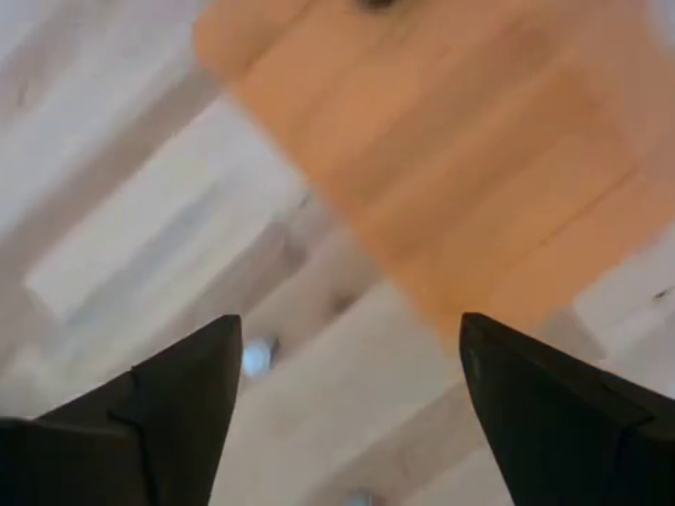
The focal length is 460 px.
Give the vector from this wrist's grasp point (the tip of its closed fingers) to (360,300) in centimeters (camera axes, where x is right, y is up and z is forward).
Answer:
(1.2, -1.3, 21.3)

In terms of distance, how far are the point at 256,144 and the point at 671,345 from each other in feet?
1.018

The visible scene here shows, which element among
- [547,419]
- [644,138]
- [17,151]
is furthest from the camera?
[17,151]

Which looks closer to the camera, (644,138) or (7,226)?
(644,138)

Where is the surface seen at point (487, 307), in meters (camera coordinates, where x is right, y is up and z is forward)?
(0.102, -0.037, 0.317)

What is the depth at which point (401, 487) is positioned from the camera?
0.333 metres

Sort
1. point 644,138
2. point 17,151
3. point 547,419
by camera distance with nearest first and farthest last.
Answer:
point 547,419, point 644,138, point 17,151

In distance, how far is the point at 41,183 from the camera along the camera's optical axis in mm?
331

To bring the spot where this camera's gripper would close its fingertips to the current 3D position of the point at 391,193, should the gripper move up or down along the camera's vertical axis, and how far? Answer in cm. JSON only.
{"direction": "up", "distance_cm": 6.1}

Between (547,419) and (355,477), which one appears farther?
(355,477)

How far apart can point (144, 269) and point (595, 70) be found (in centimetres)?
33.6

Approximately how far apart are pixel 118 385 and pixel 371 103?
0.277 metres

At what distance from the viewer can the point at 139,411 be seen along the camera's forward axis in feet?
0.198

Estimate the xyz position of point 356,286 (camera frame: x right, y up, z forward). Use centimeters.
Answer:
(1.3, -2.3, 32.2)

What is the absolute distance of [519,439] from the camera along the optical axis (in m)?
0.082

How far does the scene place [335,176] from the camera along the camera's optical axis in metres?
0.316

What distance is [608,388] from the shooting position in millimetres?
69

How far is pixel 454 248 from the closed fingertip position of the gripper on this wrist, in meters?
0.220

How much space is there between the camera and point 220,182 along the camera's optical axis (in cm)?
32.2

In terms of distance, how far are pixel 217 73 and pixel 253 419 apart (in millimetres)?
252

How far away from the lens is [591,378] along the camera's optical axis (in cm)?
7.2

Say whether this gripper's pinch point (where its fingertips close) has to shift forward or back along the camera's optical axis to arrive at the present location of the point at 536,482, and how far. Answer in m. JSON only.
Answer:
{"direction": "back", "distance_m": 0.033}

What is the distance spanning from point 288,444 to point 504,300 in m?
0.187

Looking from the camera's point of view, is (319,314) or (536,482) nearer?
(536,482)

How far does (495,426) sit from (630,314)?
276 millimetres

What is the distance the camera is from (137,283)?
0.333m

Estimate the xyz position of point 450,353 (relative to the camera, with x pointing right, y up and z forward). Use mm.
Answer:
(78, -70, 322)
